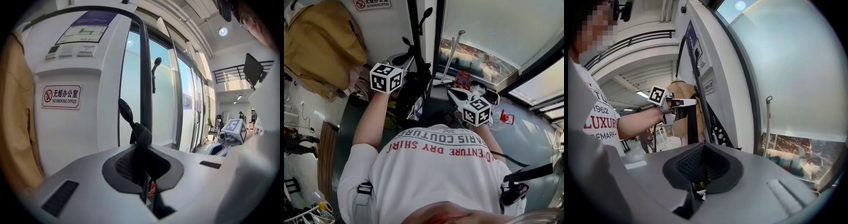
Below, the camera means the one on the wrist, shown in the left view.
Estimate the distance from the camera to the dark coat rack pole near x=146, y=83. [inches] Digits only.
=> 5.1
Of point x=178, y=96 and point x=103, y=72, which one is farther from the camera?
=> point x=178, y=96
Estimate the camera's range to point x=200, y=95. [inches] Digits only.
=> 55.0
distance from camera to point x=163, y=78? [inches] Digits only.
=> 36.5
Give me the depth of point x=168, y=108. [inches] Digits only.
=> 37.9
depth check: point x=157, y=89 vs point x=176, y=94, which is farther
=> point x=176, y=94
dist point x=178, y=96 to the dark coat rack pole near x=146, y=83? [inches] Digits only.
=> 41.8
